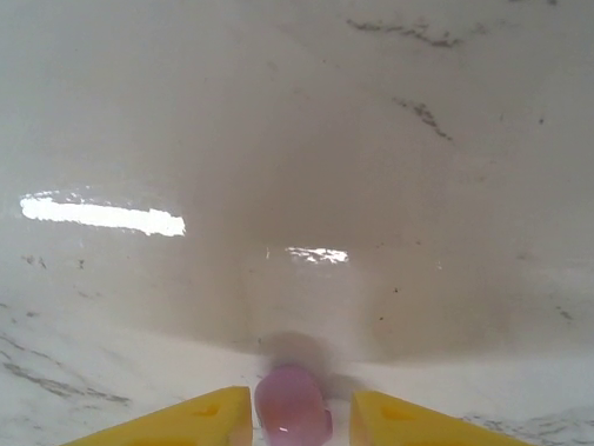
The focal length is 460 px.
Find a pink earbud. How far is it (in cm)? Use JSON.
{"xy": [291, 406], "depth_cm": 9.4}
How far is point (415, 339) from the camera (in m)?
0.098
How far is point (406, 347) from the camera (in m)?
0.099
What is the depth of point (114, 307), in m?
0.097
